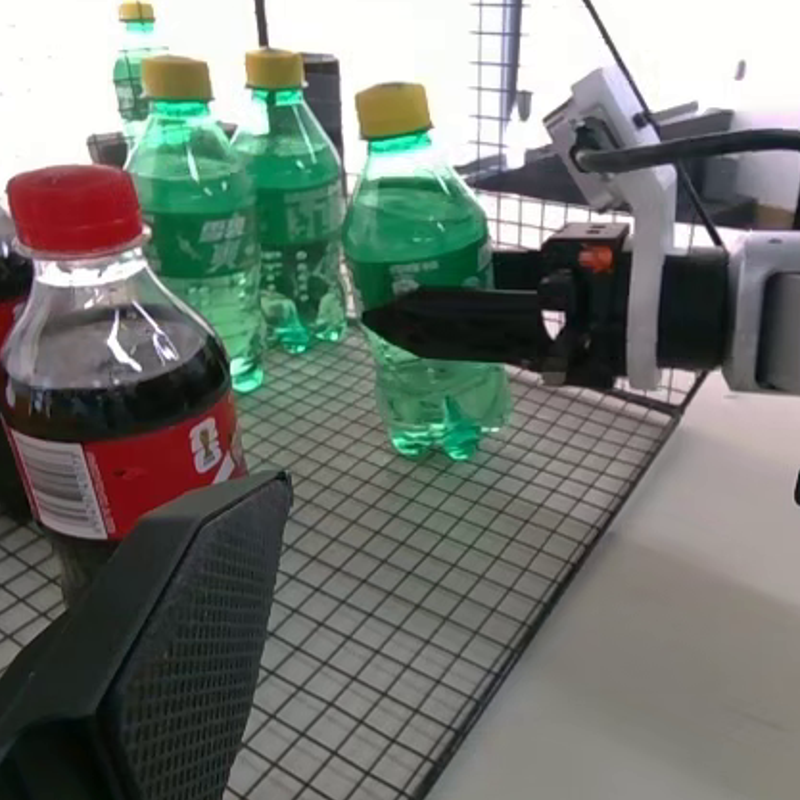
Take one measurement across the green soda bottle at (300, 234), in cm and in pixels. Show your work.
Real size ~ 15.7 cm
Opposite edges: (268, 50), (319, 339)
Size in pixels = sqrt((319 - 268)**2 + (339 - 50)**2) = 293 px
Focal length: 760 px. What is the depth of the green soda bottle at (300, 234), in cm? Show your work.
Depth = focal length * real size / size in pixels = 760 * 15.7 / 293 = 40.7 cm
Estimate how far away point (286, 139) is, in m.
0.391
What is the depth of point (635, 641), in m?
0.274
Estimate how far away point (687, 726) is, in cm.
24.4
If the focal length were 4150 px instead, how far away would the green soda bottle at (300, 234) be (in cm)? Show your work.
Depth = focal length * real size / size in pixels = 4150 * 15.7 / 293 = 222.4 cm
